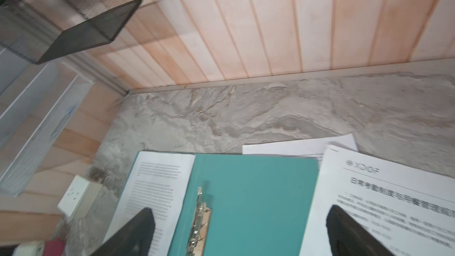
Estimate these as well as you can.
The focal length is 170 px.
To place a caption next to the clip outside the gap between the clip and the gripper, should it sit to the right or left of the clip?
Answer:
Left
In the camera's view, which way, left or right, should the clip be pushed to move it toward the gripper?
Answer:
Right
